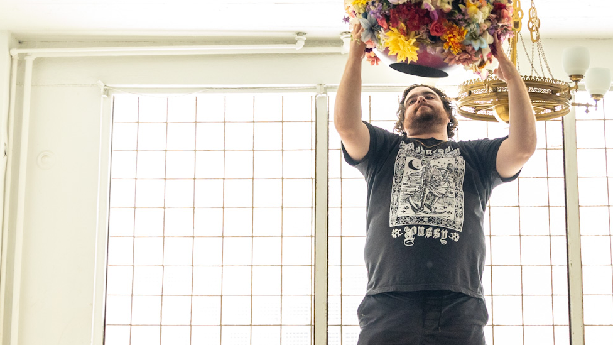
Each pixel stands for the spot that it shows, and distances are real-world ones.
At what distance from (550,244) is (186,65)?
2.82 meters

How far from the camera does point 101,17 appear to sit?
221 inches

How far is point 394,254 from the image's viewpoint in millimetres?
2669

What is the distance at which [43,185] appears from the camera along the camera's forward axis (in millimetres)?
5760

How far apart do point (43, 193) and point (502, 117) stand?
3.62 metres

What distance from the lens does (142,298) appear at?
19.0ft

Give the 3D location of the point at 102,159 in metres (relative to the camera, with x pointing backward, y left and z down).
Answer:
(-5.84, 1.41, -0.08)

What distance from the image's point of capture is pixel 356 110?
2.66 m

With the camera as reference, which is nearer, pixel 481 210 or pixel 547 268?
pixel 481 210

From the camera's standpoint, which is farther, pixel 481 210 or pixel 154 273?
pixel 154 273

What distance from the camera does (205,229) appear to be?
19.2ft

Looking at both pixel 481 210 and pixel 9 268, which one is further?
pixel 9 268

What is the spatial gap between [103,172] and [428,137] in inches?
136

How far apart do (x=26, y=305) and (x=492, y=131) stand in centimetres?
352

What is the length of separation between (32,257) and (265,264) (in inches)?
61.7

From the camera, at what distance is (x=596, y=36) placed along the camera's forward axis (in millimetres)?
5695

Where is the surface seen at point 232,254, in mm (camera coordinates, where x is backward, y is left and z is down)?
(-5768, 510, 571)

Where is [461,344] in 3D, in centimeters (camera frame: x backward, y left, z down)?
(-260, -50, 55)

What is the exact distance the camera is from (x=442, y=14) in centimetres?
244

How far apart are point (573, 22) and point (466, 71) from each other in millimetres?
3049

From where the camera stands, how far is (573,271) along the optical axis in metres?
5.43
